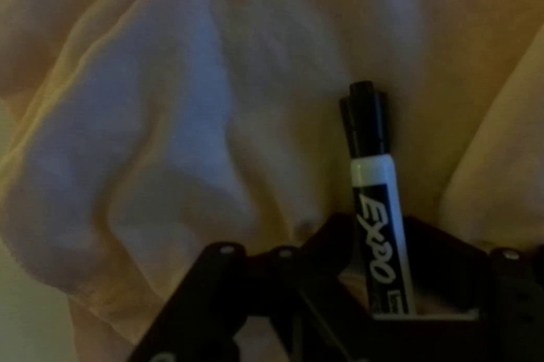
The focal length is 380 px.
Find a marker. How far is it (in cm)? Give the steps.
Position in the image: (380, 227)
Edge pixels: (355, 204), (398, 198)
Size in pixels = sqrt((398 - 355)^2 + (204 - 198)^2) = 43 px
True size ≈ 1.5 cm
Depth = focal length * true size / size in pixels = 380 * 1.5 / 43 = 13.3 cm
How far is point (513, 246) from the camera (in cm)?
13.4
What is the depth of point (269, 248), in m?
0.152
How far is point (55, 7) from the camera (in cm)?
14.9
